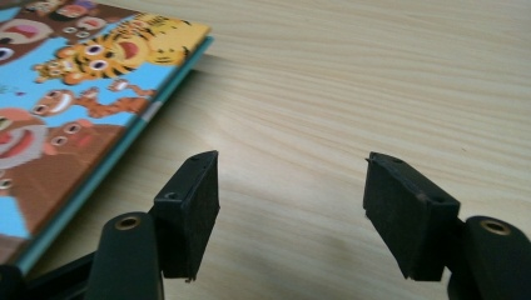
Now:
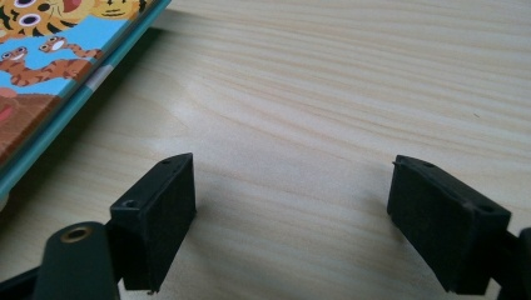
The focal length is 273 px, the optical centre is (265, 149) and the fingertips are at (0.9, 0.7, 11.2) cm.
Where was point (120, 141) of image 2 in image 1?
[161, 164]
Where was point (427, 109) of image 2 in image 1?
[422, 143]
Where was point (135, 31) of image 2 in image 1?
[179, 73]
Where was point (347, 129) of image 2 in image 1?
[354, 158]
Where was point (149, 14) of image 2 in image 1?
[190, 59]
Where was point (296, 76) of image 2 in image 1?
[309, 113]
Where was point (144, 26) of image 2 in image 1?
[187, 69]
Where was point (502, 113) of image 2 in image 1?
[486, 147]
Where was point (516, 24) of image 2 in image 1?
[496, 73]
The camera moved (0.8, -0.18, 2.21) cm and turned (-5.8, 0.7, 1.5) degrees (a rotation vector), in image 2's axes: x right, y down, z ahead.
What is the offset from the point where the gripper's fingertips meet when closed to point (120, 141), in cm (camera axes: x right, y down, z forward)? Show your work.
Match in image 1: (161, 164)
Lens distortion: small
With the camera's turn undone = (161, 164) rotated by (5.8, -0.7, -1.5) degrees = (157, 139)
Disparity in x = 157 − 120 = 37 px
Pixels from centre = 157 − 265 = -108 px
Depth = (focal length × move right − pixels from centre × move ahead) / disparity = (273 × 0.8 − (-108) × 2.21) / 37 = (218.4 − (-238.68)) / 37 = 457.08 / 37 = 12.4 cm
Right of the camera = (x − centre x) × depth / focal length = (120 − 265) × 12.4 / 273 = -6.6 cm
Down from the camera = (y − centre y) × depth / focal length = (141 − 149) × 12.4 / 273 = -0.4 cm
From the fingertips = (right, down, depth) − fingertips = (-6.6, -0.4, 12.4) − (0.9, 0.7, 11.2) = (-7.5, -1.1, 1.2) cm
Would the fingertips close on that exact spot? no
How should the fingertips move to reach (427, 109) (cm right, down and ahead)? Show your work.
Match in image 1: (422, 143)
Lens distortion: small
With the camera's turn undone = (422, 143) rotated by (5.8, -0.7, -1.5) degrees = (418, 111)
Disparity in x = 418 − 427 = -9 px, too small to triangulate
Estimated depth ≈ 12.8 cm
Right of the camera = (x − centre x) × depth / focal length = (427 − 265) × 12.8 / 273 = 7.6 cm
Down from the camera = (y − centre y) × depth / focal length = (109 − 149) × 12.8 / 273 = -1.9 cm
From the fingertips = (right, down, depth) − fingertips = (7.6, -1.9, 12.8) − (0.9, 0.7, 11.2) = (6.7, -2.6, 1.6) cm
Would the fingertips close on that exact spot? no
